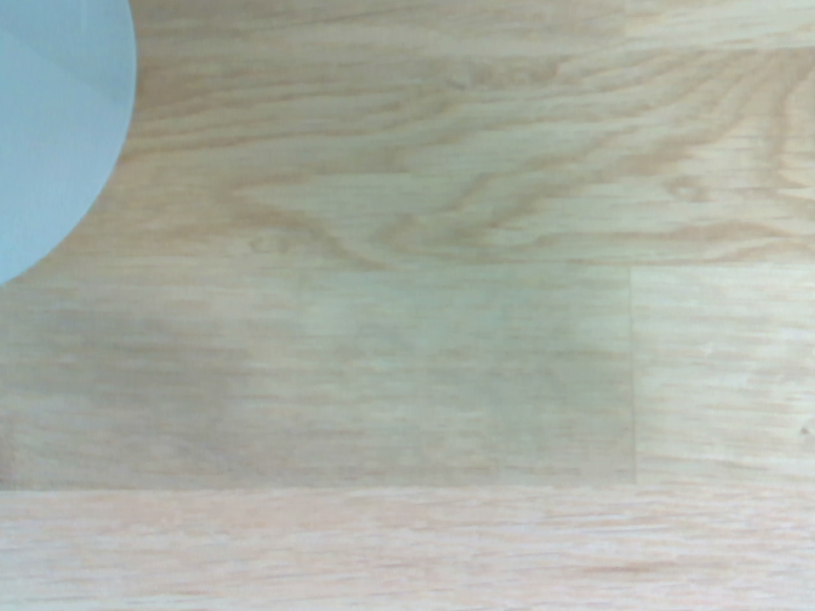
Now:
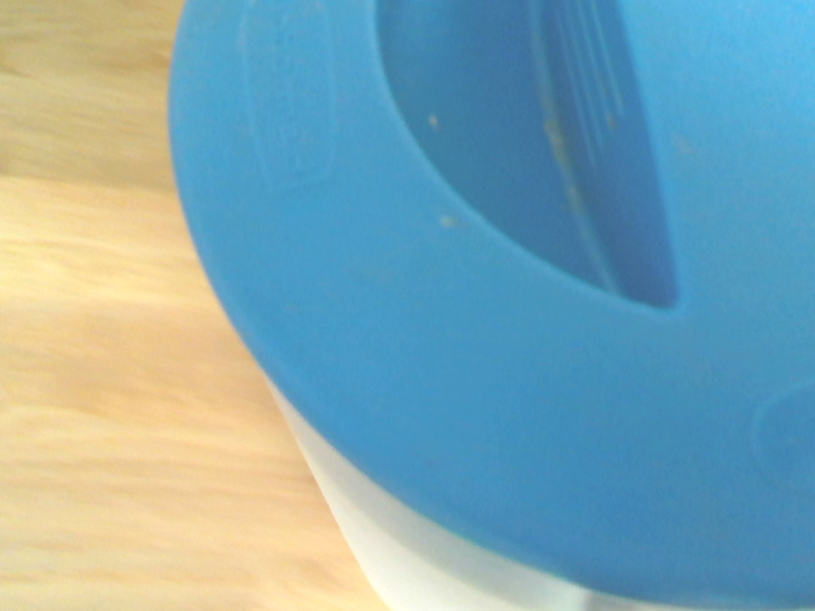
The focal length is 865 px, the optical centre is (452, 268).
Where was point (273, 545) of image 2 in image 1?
out of view
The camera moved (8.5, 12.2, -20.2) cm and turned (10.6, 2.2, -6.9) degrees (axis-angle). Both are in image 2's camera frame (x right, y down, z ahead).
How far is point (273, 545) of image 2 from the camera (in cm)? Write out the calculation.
Match in image 1: out of view, so can't triangulate
Estimated depth ≈ 32.5 cm
